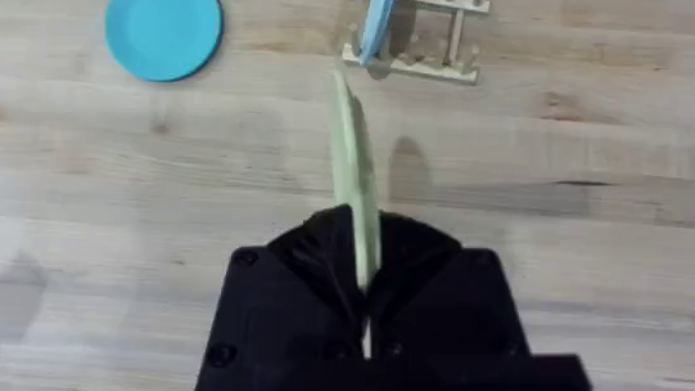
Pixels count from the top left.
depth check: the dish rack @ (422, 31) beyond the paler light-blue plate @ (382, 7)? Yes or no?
yes
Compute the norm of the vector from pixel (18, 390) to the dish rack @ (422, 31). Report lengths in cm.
51.6 centimeters
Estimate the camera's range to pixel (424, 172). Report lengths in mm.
443 millimeters
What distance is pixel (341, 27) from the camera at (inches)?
17.9 inches
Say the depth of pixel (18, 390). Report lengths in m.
0.459 meters
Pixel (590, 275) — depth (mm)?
430 millimeters
